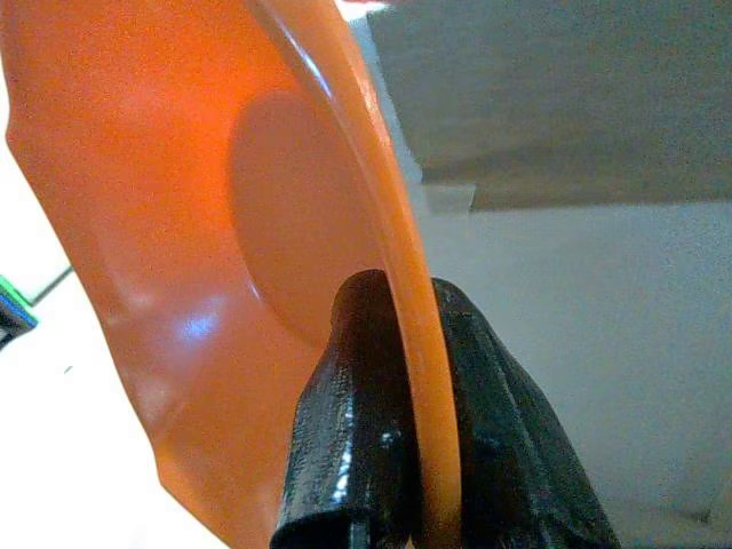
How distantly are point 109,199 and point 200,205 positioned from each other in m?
0.040

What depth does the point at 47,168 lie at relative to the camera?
17.9cm

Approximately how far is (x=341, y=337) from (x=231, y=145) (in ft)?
0.332

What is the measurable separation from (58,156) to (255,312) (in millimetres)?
96

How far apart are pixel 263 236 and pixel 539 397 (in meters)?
0.115

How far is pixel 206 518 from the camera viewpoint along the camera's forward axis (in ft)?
0.616

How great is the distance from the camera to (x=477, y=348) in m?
0.068

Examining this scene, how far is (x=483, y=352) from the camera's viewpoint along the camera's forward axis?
67 mm

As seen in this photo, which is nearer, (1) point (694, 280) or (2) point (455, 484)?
(2) point (455, 484)

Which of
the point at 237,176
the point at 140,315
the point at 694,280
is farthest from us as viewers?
the point at 694,280

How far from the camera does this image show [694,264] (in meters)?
0.416

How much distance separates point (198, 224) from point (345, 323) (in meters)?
0.121

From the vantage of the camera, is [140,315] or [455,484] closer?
[455,484]

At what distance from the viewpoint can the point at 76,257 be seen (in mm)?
190

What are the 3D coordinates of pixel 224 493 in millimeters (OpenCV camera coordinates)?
(-57, 93, 189)

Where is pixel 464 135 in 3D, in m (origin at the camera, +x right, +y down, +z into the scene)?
(0.086, -0.113, 0.395)

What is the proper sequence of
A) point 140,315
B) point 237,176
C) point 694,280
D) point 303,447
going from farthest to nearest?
point 694,280
point 140,315
point 237,176
point 303,447

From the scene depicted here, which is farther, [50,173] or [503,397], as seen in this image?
[50,173]

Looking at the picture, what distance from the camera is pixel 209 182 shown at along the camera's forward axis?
165mm

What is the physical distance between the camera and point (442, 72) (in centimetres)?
36.2

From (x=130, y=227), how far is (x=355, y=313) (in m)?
0.143

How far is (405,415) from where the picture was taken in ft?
0.194

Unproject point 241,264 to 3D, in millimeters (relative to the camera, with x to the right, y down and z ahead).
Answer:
(-47, -1, 179)
